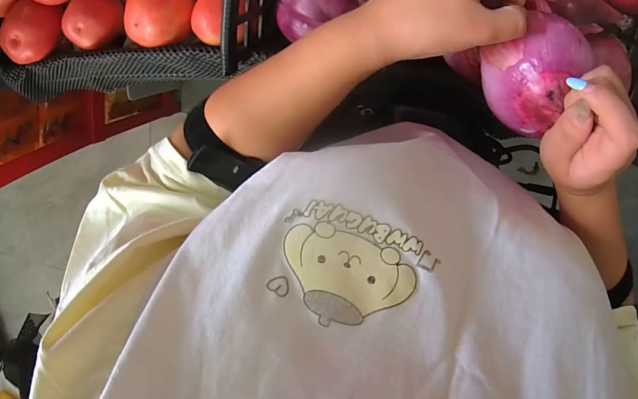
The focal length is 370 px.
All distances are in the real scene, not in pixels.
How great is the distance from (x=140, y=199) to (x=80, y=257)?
64 mm

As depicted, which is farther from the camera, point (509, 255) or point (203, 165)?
point (203, 165)

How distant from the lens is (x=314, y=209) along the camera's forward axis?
17.2cm

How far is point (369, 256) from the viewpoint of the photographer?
0.16 m

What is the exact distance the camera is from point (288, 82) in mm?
207

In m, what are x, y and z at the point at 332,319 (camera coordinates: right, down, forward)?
(0.006, 0.050, 0.148)

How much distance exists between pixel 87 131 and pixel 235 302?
2.587ft

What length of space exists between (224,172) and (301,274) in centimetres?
10.6

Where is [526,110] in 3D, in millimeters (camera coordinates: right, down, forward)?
(132, -60, 203)

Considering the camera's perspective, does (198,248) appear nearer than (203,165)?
Yes

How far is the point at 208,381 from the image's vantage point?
0.12m

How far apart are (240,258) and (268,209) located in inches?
1.10

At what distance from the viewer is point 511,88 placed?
20.2 cm

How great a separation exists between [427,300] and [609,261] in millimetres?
185

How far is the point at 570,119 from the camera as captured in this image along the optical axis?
0.506 ft

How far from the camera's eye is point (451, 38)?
0.18 meters

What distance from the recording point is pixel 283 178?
0.618 ft

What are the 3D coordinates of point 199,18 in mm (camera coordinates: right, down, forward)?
(-113, -171, 301)

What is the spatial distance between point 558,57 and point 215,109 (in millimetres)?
220

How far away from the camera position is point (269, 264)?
15.7 cm
